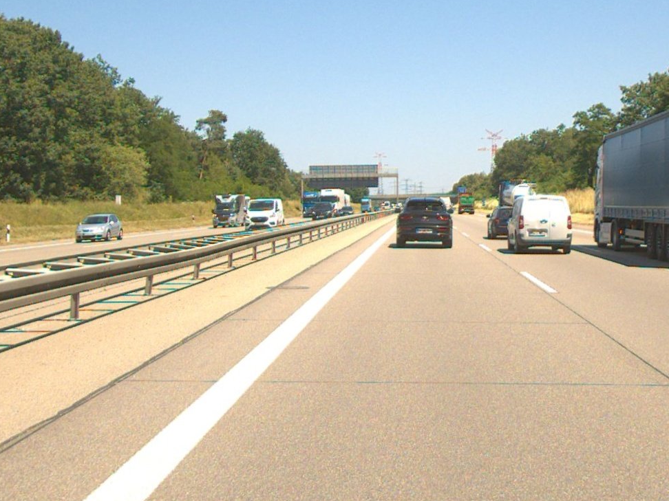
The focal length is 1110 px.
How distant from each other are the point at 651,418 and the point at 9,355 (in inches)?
266

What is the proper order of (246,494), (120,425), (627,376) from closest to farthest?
(246,494) → (120,425) → (627,376)

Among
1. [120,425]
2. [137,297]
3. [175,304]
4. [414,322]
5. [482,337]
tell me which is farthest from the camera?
[137,297]

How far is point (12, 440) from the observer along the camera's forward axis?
751 centimetres

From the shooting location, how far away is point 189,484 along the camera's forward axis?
20.8 ft

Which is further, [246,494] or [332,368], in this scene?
[332,368]

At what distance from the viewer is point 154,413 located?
27.2ft

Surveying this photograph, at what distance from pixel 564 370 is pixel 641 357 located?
1.40m

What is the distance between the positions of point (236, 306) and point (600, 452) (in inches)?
418

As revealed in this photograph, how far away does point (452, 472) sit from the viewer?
20.9ft

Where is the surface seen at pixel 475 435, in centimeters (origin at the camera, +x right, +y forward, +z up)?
(95, 751, -119)

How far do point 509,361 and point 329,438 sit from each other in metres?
3.92

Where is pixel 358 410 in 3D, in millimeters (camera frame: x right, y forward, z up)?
(185, 8399, -1140)

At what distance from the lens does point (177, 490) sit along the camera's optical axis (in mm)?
6222

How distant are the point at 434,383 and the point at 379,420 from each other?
5.56 feet

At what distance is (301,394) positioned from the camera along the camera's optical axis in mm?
9057

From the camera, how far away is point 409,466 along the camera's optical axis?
21.7 feet

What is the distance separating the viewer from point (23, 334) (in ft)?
44.7

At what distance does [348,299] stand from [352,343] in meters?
5.71

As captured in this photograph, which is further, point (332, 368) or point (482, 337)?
point (482, 337)

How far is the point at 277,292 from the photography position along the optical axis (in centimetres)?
1959

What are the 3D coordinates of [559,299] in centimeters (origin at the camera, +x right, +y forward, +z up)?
(372, 1817, -78)

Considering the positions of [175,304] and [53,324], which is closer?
[53,324]
